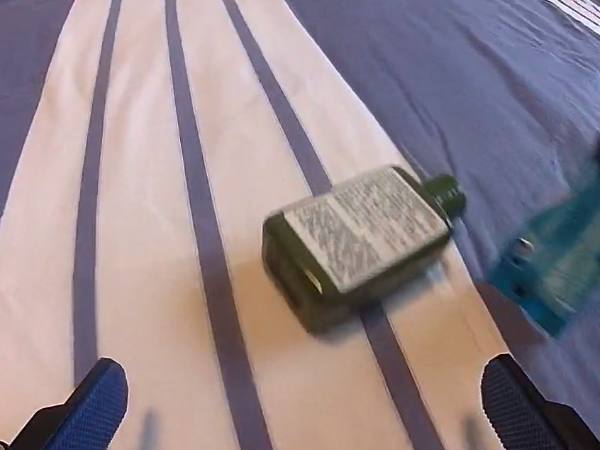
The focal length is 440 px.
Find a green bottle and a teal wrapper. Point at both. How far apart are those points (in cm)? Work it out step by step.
Green bottle: at (340, 250), depth ≈ 13.9 cm
Teal wrapper: at (548, 269), depth ≈ 14.0 cm
Offset across the image ≈ 7.7 cm
Depth offset = 14.0 - 13.9 = 0.1 cm
Total distance = sqrt(offset across the image^2 + depth offset^2) = sqrt(7.7^2 + 0.1^2) = 7.7 cm
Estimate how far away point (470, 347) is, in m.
0.148
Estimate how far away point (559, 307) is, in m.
0.137
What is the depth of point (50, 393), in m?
0.124
